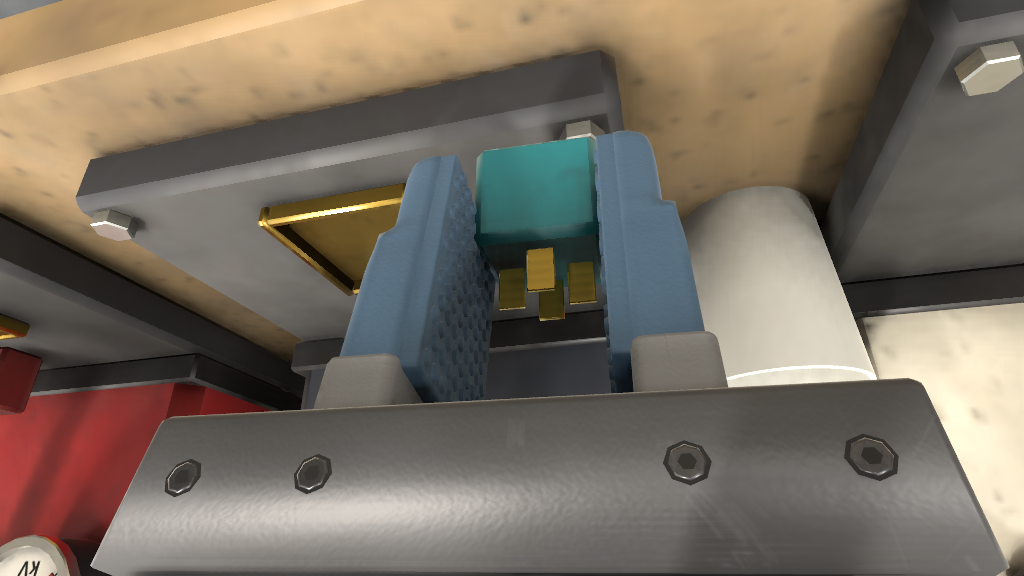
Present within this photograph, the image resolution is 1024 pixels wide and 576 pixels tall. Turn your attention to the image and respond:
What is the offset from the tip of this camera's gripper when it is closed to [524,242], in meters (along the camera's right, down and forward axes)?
(-0.004, 0.008, -0.007)

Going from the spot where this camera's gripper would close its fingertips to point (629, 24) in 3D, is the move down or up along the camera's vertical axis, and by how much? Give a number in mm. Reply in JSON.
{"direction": "up", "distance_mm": 60}

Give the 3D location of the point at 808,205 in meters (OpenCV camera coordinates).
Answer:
(0.126, -0.035, 0.243)

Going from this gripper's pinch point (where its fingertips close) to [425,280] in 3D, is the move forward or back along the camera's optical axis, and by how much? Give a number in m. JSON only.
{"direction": "back", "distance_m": 0.034}

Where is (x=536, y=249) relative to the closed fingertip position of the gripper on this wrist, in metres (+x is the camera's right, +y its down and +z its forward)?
(-0.001, 0.009, -0.005)

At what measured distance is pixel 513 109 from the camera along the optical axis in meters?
0.169

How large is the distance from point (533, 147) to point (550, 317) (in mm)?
39

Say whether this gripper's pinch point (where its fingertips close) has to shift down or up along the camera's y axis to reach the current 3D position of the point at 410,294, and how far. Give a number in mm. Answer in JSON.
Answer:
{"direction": "down", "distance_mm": 18}

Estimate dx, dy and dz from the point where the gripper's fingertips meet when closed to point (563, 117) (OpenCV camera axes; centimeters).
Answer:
(0.9, -3.3, 3.7)

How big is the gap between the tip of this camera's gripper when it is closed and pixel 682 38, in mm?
84

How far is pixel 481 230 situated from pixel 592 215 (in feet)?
0.078

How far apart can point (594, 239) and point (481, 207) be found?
0.026 m

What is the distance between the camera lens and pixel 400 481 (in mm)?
66

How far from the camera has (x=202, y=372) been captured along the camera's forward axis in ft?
1.145

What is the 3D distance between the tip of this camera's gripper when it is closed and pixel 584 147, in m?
0.017

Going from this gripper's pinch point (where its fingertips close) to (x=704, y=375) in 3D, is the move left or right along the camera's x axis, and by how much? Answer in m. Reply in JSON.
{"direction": "right", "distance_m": 0.018}

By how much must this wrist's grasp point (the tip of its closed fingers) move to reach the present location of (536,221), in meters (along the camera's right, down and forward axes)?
(-0.001, 0.003, -0.009)

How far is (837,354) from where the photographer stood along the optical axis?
0.202 metres

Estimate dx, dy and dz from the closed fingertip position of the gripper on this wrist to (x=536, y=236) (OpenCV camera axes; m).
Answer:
(-0.001, 0.006, -0.009)

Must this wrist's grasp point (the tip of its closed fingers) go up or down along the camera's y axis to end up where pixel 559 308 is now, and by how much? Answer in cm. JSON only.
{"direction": "down", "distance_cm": 2.2}
